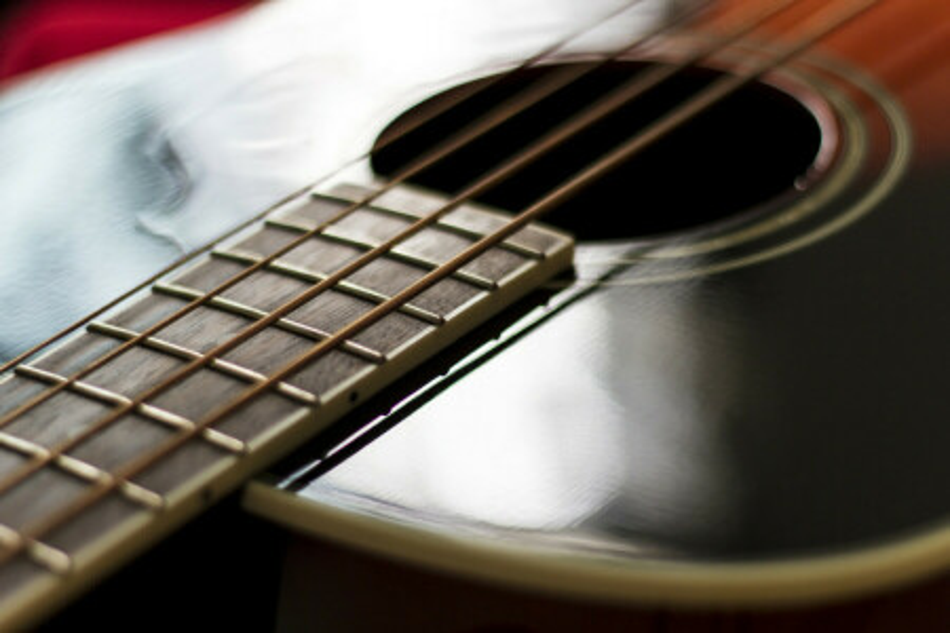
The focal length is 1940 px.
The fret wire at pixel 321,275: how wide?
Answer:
3 mm
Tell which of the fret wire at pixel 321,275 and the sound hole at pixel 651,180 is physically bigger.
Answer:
the sound hole
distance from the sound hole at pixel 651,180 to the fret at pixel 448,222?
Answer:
95 mm
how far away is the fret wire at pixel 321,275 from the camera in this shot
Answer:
385 mm
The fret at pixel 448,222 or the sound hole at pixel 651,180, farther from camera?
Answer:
the sound hole
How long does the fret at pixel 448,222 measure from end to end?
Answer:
50 mm
